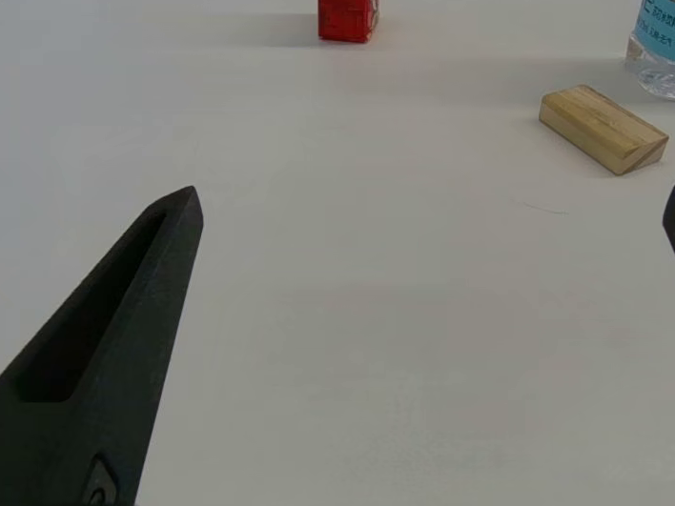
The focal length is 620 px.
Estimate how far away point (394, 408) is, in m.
0.199
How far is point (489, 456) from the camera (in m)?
0.187
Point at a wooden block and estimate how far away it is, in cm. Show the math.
Position in the image: (587, 118)
Opposite edges: (546, 95), (654, 162)
Span in the image = sqrt((654 - 546)**2 + (162 - 95)**2) = 127 px
Real span ~ 6.6 cm
Distance from the camera = focal length * real span / span in the image = 620 * 6.6 / 127 = 32.2 cm
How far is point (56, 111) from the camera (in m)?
0.339
